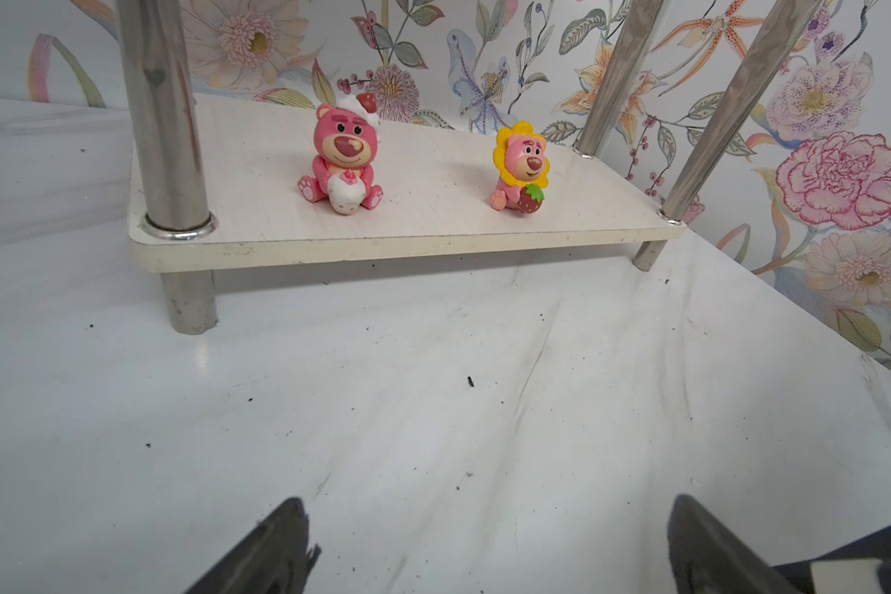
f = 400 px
Fingertips to the chrome leg near column 191, row 303, what's the distance?
[A] 8.5 inches [B] 12.8 inches
A

Give the straight-line distance between the red-pink bear near column 344, row 129 and the tool tip.
[A] 4.0 inches [B] 8.5 inches [C] 18.2 inches
B

